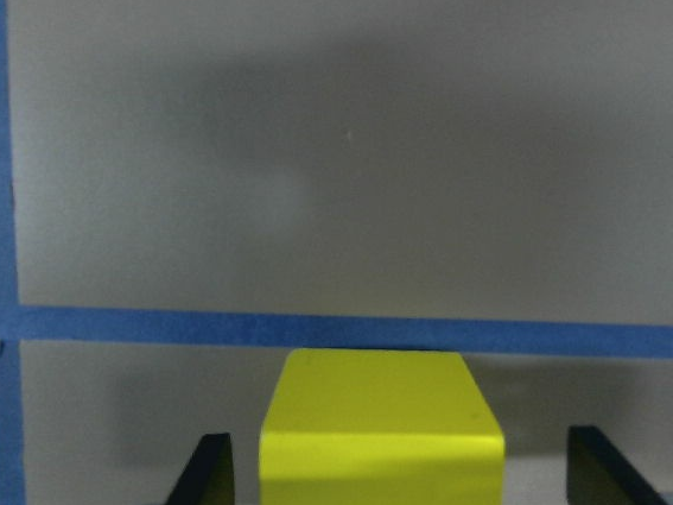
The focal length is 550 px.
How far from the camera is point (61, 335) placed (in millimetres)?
163

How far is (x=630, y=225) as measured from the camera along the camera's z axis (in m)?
0.154

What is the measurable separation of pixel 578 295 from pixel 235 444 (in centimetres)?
11.0

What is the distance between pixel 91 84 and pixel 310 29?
6.2 centimetres

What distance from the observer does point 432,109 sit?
15.1 centimetres

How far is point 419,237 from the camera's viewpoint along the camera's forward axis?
0.513ft

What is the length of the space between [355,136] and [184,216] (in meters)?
0.053

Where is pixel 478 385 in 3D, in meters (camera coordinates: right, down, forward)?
(0.042, 0.039, 0.162)

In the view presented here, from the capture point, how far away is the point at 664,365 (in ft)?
0.523

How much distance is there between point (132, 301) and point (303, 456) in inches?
3.03

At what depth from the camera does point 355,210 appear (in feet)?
0.511

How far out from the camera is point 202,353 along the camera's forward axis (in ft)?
0.534

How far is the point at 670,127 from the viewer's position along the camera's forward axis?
5.89 inches

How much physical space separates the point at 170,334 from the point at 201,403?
23 millimetres

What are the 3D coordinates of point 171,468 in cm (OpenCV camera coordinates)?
(-5.0, 6.5, 16.8)

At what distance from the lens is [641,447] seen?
163 mm

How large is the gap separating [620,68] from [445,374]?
0.096 m

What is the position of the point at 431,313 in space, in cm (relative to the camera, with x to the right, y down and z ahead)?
(2.8, 1.8, 15.9)
